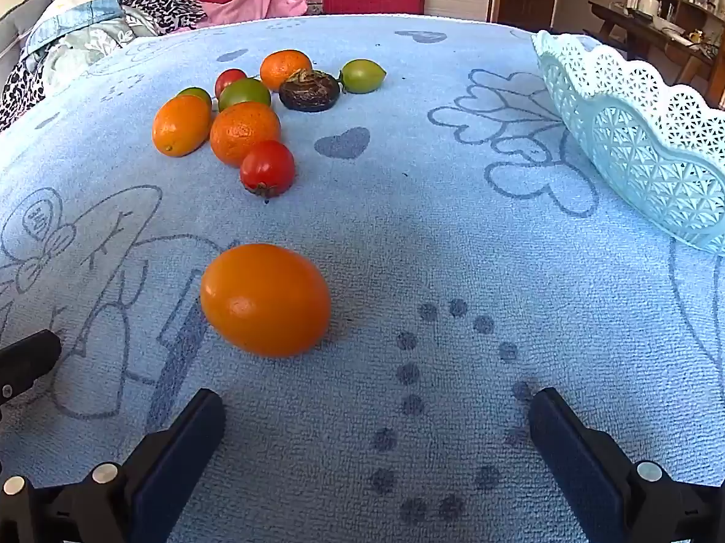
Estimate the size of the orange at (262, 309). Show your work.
Physical size ≈ 3.4 cm
Edge pixels: (254, 353), (276, 246)
Size in pixels = √((276 - 254)² + (353 - 246)²) = 109 px
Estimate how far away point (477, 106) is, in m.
0.24
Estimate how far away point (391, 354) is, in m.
0.12
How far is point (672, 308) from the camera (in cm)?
12.1
